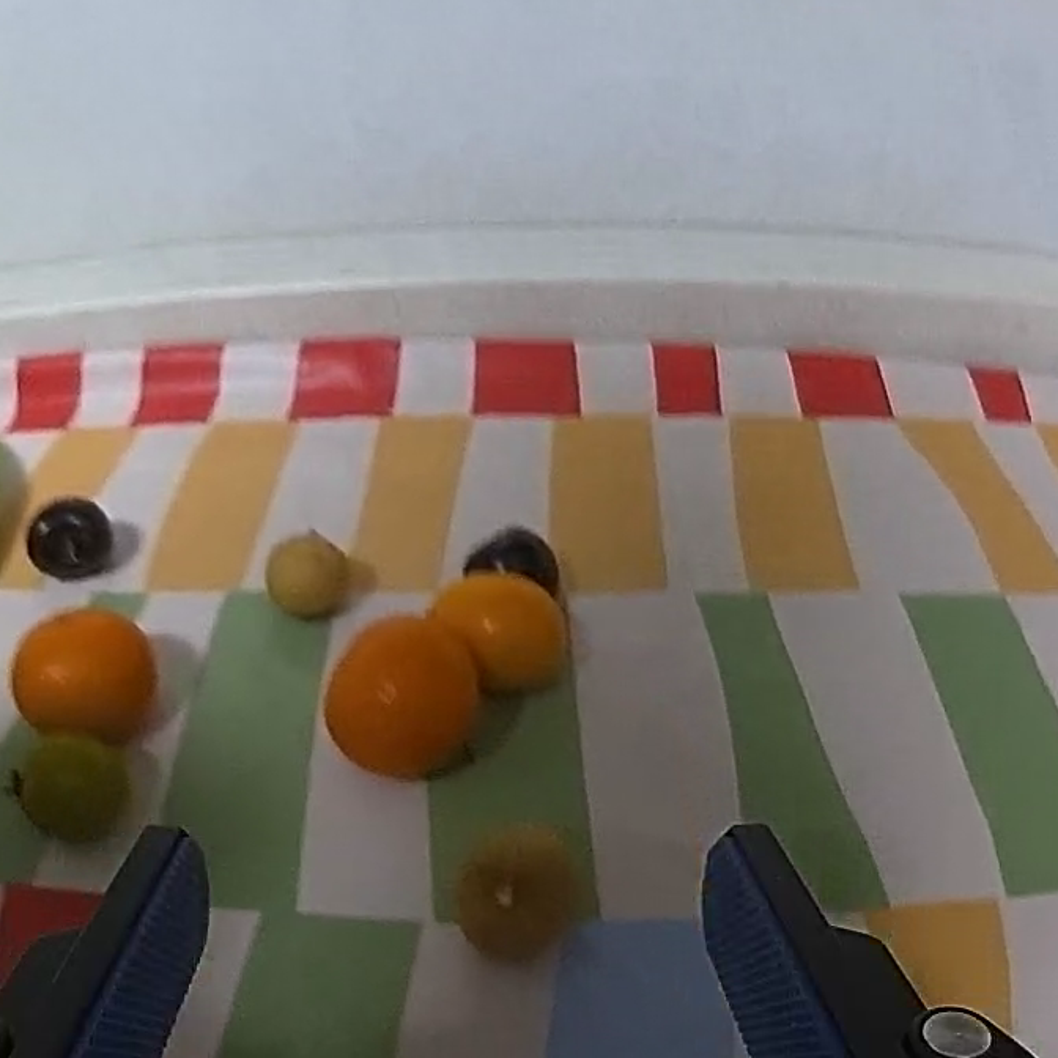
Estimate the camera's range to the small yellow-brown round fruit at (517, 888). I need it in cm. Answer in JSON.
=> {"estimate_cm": 19.0}
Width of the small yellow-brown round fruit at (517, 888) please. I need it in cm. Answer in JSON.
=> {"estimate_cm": 2.8}
